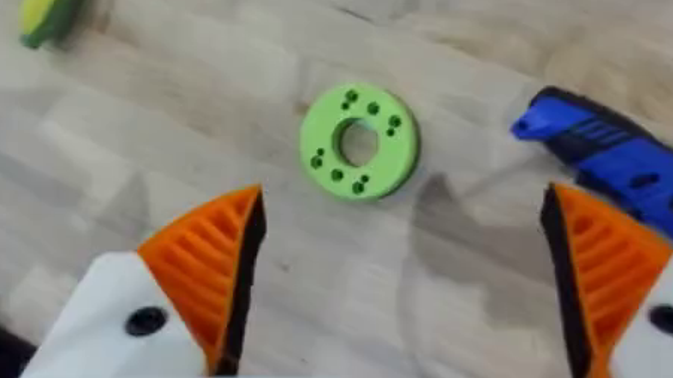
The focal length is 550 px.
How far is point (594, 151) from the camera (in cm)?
35.6
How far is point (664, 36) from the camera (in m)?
0.382
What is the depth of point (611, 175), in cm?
35.6
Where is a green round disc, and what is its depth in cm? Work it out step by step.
Pixel: (355, 102)
Edges: (300, 141), (418, 141)
Span in pixels = 418 - 300 = 118 px
Actual span ~ 9.0 cm
Distance from the camera = focal length * actual span / span in pixels = 550 * 9.0 / 118 = 41.9 cm
